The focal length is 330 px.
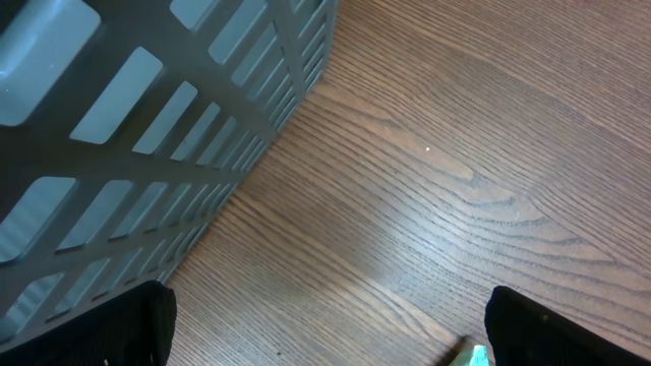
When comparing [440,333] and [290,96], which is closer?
[290,96]

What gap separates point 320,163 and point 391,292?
0.124 meters

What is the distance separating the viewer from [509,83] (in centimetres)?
28.3

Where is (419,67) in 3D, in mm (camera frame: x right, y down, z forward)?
(81, -102, 288)

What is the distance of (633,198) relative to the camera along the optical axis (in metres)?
0.271

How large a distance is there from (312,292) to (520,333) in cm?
21.7

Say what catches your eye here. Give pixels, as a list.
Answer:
- grey slatted basket [133, 122]

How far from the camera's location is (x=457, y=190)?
0.279 metres

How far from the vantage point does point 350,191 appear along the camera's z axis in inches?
11.20

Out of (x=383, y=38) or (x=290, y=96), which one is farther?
(x=383, y=38)

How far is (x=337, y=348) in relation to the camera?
277 mm

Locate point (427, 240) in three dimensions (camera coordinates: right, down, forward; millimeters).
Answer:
(85, 48, 278)

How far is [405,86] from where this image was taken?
287mm

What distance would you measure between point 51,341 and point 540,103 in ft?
1.100

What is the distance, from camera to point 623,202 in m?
0.271

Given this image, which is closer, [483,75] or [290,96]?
[290,96]

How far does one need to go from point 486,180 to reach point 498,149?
2.8cm

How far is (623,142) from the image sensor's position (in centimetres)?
27.4
